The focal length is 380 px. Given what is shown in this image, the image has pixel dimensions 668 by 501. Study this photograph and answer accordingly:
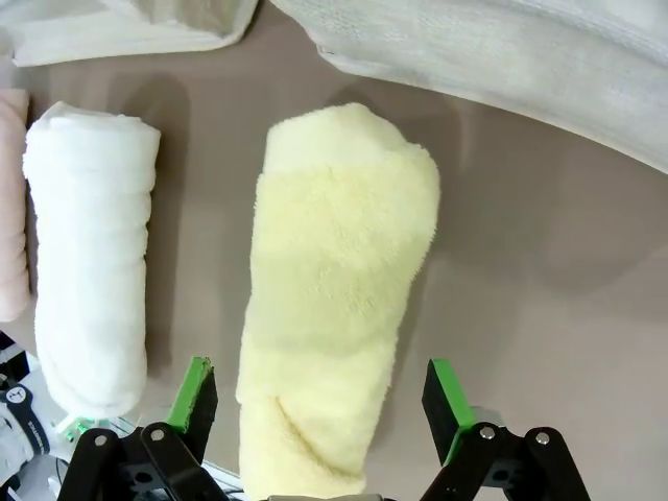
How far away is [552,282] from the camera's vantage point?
17.7 cm

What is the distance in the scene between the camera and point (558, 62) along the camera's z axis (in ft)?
0.304

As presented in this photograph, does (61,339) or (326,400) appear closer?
(326,400)

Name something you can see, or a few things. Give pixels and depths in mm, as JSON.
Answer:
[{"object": "white towel", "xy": [88, 260], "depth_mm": 180}, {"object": "yellow towel", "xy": [334, 271], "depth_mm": 134}]

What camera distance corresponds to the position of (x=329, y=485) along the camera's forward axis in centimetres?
17.2

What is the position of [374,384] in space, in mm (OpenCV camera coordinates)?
(17, 54, 156)

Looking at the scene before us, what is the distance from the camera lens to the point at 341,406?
0.155 m

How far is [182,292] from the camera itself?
0.784ft

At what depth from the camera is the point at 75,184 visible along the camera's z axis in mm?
161

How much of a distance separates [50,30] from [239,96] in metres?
0.139

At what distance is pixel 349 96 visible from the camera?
6.93 inches

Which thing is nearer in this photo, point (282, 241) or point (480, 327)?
point (282, 241)

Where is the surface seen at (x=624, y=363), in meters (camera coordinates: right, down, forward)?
(0.177, 0.064, 0.177)

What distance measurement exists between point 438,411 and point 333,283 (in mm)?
58

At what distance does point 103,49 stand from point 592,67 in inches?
11.01

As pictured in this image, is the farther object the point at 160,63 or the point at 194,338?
the point at 194,338

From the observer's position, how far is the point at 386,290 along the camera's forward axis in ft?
0.454

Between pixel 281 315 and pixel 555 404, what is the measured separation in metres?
0.180
